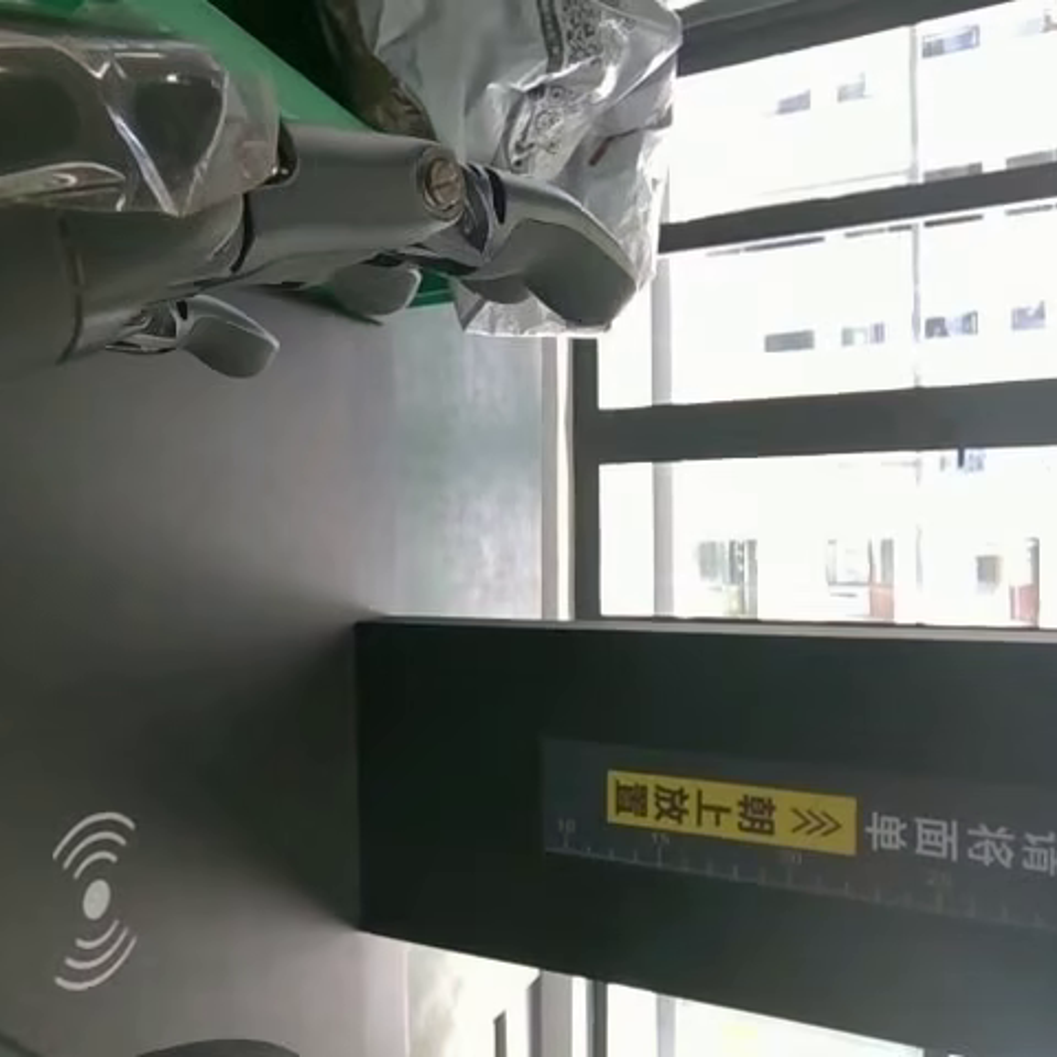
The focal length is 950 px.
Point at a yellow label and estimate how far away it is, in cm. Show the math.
Position in the image: (798, 820)
Endpoints: (608, 796), (857, 827)
Size in the image = sqrt((857 - 608)^2 + (827 - 796)^2) = 251 px
Real size ≈ 9.1 cm
Distance from the camera = focal length * real size / size in the image = 950 * 9.1 / 251 = 34.4 cm
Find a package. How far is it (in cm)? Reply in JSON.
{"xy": [448, 60], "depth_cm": 30.5}
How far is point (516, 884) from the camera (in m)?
0.40
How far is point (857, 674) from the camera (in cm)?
33.9
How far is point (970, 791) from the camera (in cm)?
31.9
